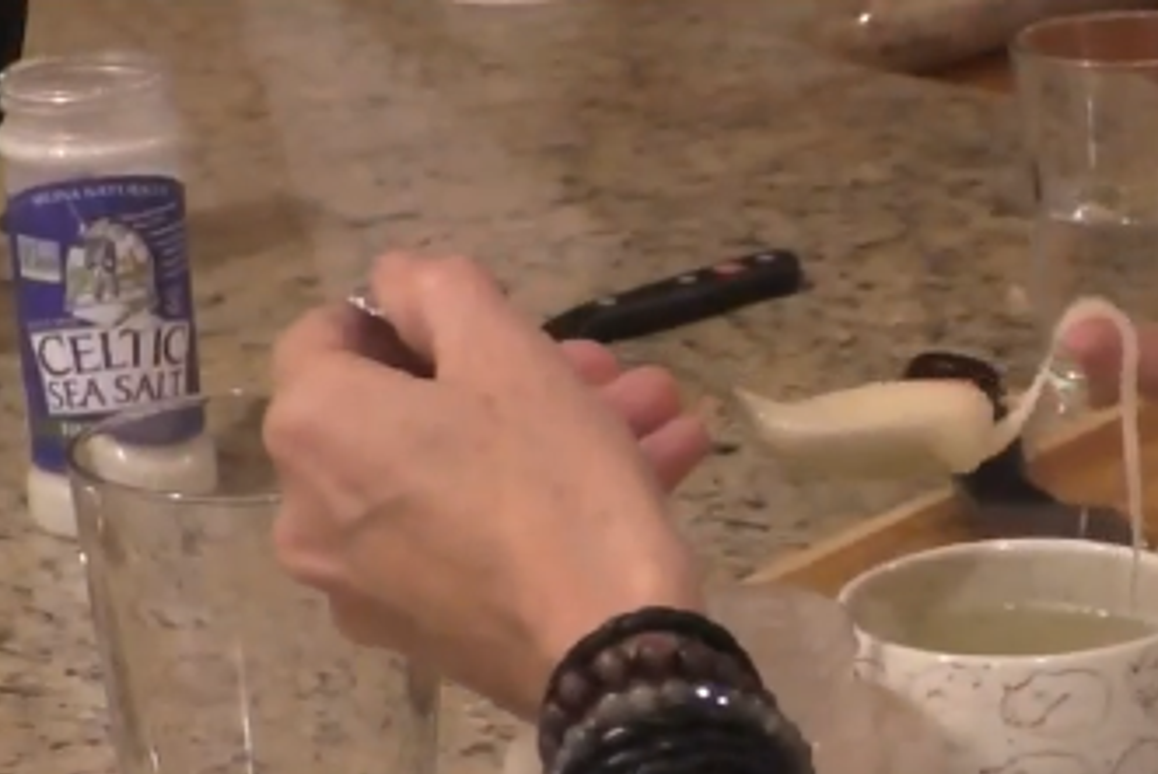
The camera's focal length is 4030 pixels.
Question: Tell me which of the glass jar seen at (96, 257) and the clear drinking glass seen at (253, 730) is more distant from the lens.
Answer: the glass jar

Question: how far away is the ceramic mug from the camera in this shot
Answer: 0.96 meters

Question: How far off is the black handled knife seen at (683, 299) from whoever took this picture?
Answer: 1.51 meters

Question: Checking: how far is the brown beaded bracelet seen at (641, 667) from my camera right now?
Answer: 0.86 meters

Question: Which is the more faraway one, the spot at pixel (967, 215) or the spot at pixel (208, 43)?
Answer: the spot at pixel (208, 43)

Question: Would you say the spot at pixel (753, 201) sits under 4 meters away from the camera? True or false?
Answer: true

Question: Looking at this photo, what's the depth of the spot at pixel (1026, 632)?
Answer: 1.01 meters

